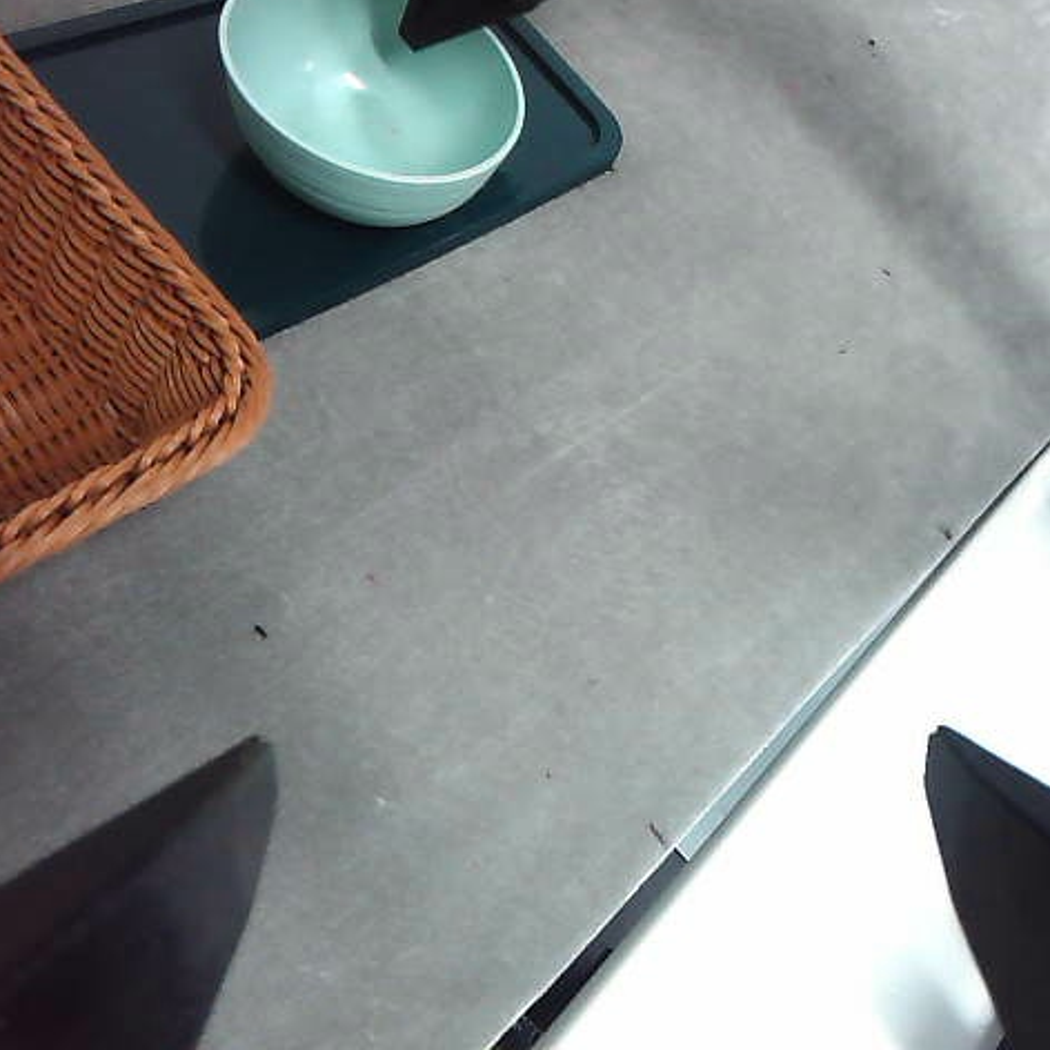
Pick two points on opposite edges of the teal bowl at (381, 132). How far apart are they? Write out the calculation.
Real span ≈ 11.8 cm
Opposite edges: (232, 104), (523, 104)
Span in the image = 523 − 232 = 291 px
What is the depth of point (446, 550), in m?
0.388
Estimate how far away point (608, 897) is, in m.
0.353
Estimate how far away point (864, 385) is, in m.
0.517
